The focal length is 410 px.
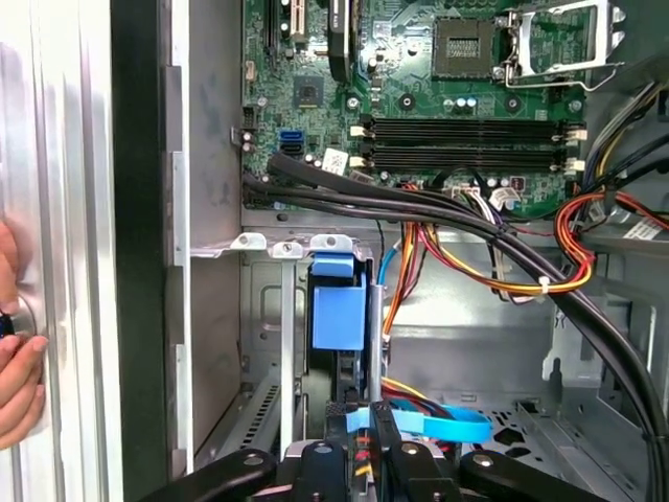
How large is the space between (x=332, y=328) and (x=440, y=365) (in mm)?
190

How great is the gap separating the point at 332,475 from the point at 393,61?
0.919ft

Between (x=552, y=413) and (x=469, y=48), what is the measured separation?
28.0 centimetres

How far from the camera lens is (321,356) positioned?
0.18 m

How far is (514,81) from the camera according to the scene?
0.29m

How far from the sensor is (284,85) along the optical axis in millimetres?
301

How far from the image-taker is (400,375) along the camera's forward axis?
1.093 feet

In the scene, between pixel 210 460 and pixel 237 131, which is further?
pixel 237 131

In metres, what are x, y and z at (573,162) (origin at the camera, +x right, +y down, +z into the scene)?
(0.162, -0.063, 0.277)

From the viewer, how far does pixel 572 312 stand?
0.22 meters

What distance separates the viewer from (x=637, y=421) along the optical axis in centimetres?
24.5

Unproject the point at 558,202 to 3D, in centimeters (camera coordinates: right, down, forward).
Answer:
(16.3, -3.9, 29.8)

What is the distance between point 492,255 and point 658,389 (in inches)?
4.24

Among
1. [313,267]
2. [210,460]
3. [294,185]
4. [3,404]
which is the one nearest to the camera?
[313,267]

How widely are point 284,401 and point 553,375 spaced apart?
0.19m

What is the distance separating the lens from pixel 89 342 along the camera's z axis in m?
0.35

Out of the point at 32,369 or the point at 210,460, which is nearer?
the point at 210,460

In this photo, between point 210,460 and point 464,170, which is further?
point 464,170

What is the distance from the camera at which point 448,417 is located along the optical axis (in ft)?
0.63

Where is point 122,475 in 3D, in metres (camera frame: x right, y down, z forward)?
(-0.085, 0.089, 0.165)

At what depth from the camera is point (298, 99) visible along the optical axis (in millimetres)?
301

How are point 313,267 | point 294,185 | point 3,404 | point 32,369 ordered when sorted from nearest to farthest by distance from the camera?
point 313,267 → point 294,185 → point 3,404 → point 32,369

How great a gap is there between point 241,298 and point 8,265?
193mm
